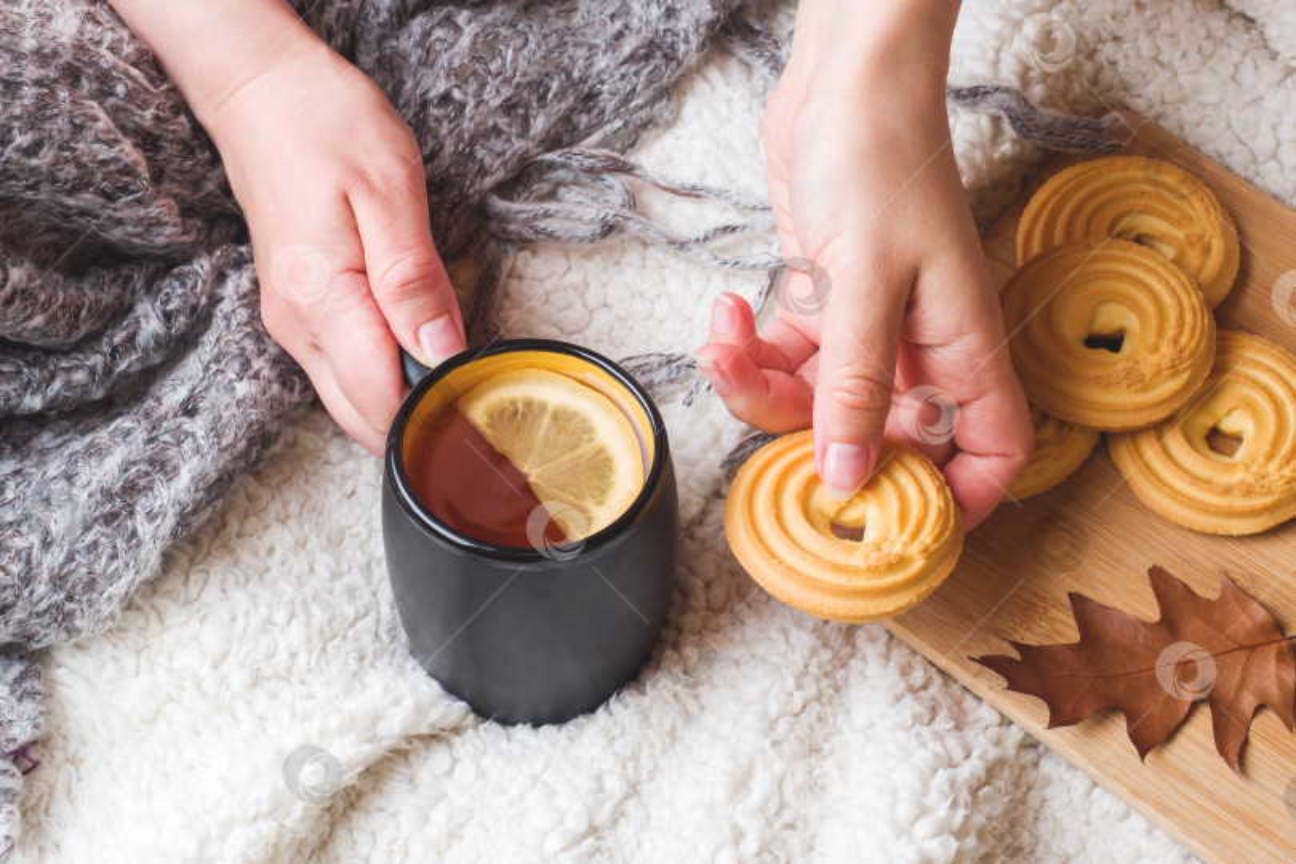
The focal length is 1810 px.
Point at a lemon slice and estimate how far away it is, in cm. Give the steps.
Location: (560, 445)
Endpoints: (488, 378), (628, 506)
Size in pixels = √((628 − 488)² + (506 − 378)²) = 190 px
True size ≈ 5.5 cm
Depth = focal length × true size ÷ size in pixels = 1810 × 5.5 ÷ 190 = 52.4 cm
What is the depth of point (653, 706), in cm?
58.4
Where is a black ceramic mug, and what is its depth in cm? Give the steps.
Location: (536, 589)
Endpoints: (501, 343), (549, 720)
Size in pixels = √((549 − 501)² + (720 − 343)²) = 380 px
True size ≈ 11.1 cm
Depth = focal length × true size ÷ size in pixels = 1810 × 11.1 ÷ 380 = 52.9 cm
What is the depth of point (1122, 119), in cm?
67.1
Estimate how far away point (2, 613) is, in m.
0.566
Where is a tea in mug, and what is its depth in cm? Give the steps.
Location: (527, 450)
Endpoints: (402, 453), (648, 447)
Size in pixels = √((648 − 402)² + (453 − 447)²) = 246 px
True size ≈ 7.2 cm
Depth = focal length × true size ÷ size in pixels = 1810 × 7.2 ÷ 246 = 53.0 cm
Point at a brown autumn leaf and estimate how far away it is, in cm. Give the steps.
Location: (1164, 666)
Endpoints: (975, 660), (1295, 663)
Size in pixels = √((1295 − 975)² + (663 − 660)²) = 320 px
True size ≈ 10.2 cm
Depth = focal length × true size ÷ size in pixels = 1810 × 10.2 ÷ 320 = 57.7 cm
